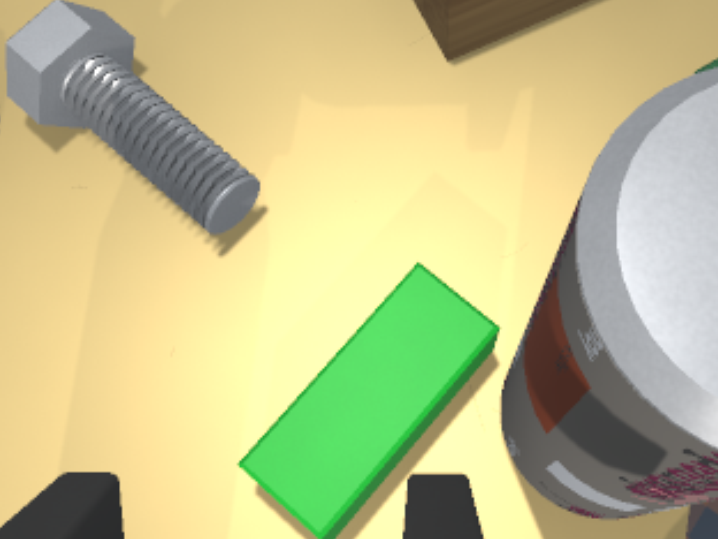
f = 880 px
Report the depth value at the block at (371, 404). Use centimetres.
20.7 centimetres

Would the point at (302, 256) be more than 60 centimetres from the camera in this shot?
no

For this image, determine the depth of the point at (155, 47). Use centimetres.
27.2 centimetres

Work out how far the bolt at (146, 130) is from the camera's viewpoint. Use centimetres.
23.6 centimetres

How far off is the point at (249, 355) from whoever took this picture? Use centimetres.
24.0 centimetres

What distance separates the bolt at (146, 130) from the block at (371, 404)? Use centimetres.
9.4 centimetres

